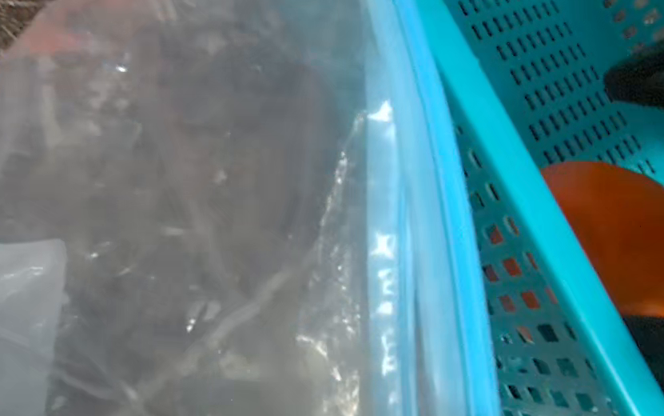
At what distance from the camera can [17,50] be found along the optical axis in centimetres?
20.2

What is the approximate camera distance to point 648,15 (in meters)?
0.321

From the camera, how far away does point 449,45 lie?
0.141m

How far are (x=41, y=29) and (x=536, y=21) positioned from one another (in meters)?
0.264

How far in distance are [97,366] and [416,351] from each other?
4.89 inches

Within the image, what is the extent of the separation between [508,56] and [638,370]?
20.8 centimetres

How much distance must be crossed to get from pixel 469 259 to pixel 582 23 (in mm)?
287

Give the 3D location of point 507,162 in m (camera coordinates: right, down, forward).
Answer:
(0.044, -0.011, 0.135)

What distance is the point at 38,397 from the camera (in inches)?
6.72

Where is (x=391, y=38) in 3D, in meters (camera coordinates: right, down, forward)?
(0.013, -0.035, 0.120)

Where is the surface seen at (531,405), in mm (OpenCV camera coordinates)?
(68, 63, 186)

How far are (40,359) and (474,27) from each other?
257 millimetres

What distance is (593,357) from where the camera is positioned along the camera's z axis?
0.432ft

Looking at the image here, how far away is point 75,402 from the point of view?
17.4 cm

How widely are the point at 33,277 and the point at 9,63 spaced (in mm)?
77

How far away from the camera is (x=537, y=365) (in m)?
0.170

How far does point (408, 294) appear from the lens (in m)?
0.106

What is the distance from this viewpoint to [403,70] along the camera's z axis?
0.117 metres
